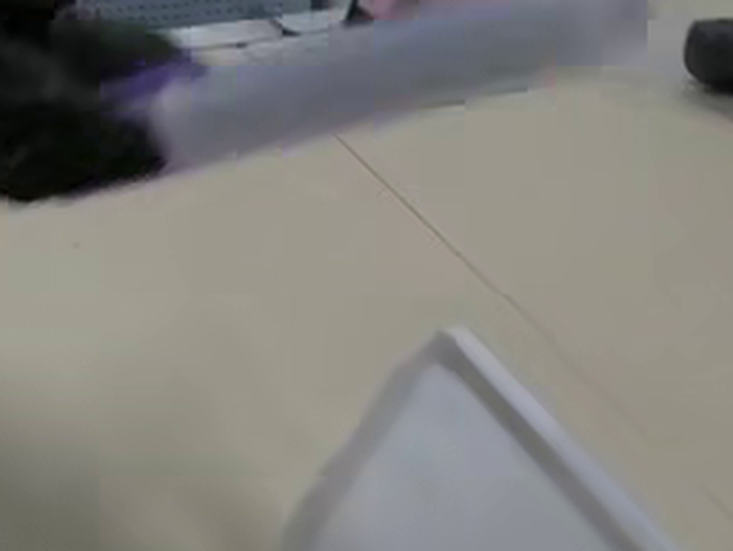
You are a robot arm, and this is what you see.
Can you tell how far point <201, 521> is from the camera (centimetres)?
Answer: 35.2
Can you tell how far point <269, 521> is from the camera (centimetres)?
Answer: 35.3
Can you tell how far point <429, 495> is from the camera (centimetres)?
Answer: 27.7
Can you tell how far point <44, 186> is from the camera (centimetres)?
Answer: 21.8
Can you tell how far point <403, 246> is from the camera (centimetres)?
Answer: 53.1
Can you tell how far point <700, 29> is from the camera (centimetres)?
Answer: 73.5
